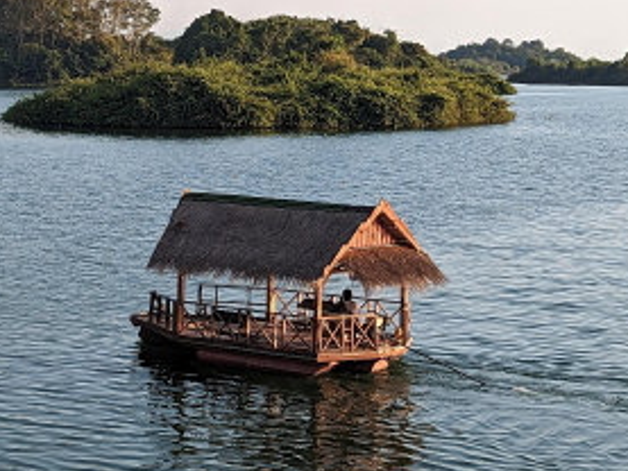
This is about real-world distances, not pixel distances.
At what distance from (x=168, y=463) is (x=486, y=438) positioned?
7852 millimetres

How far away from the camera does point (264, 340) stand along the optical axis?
3770cm

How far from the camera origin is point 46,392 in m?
34.5

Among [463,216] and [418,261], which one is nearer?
[418,261]

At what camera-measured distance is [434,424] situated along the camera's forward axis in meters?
33.4

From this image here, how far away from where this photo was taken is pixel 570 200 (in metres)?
79.3

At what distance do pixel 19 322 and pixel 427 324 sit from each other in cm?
1354

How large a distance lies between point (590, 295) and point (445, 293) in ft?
17.6

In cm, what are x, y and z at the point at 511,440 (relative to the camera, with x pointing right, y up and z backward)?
(464, -487, -3208)

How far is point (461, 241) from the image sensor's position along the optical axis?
206 ft

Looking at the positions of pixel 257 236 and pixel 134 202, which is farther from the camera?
pixel 134 202

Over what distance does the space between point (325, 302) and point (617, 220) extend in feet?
117

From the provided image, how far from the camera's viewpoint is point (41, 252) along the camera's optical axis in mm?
56961

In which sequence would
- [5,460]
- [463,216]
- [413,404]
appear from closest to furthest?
[5,460], [413,404], [463,216]

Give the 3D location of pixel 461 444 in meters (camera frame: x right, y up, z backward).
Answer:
(3.43, -4.93, -31.64)

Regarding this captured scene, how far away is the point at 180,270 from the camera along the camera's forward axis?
3837 cm

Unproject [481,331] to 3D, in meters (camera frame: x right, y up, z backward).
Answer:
(5.41, -3.13, -43.82)

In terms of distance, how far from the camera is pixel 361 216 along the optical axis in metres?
36.9

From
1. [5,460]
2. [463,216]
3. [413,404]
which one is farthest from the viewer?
[463,216]

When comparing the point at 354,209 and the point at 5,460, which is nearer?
the point at 5,460

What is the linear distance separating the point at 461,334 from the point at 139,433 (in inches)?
588

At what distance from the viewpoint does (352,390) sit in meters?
36.5

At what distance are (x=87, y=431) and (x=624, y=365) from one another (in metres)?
16.7
